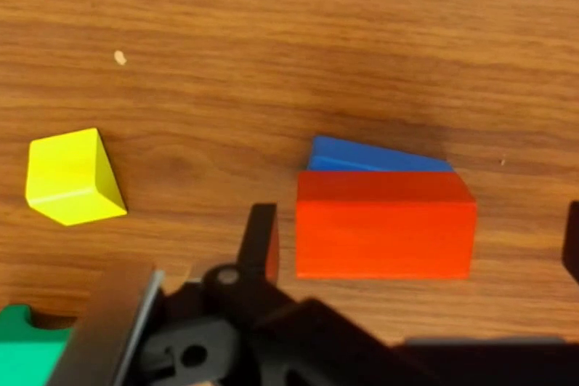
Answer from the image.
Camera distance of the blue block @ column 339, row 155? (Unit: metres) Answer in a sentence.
In this image, the depth of the blue block @ column 339, row 155 is roughly 0.22 metres.
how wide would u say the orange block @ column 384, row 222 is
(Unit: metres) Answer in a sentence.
To grasp the orange block @ column 384, row 222, the gripper must open about 0.04 metres.
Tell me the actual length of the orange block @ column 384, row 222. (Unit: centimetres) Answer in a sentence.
The true length of the orange block @ column 384, row 222, not its pixel size, is 6 centimetres.
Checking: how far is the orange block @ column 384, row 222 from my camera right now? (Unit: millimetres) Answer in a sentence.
The camera is separated from the orange block @ column 384, row 222 by 181 millimetres.
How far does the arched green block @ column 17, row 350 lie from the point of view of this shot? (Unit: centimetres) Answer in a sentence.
In camera coordinates, the arched green block @ column 17, row 350 has a depth of 23 centimetres.
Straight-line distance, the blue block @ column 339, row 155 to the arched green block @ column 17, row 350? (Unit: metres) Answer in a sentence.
The distance from the blue block @ column 339, row 155 to the arched green block @ column 17, row 350 is 0.16 metres.
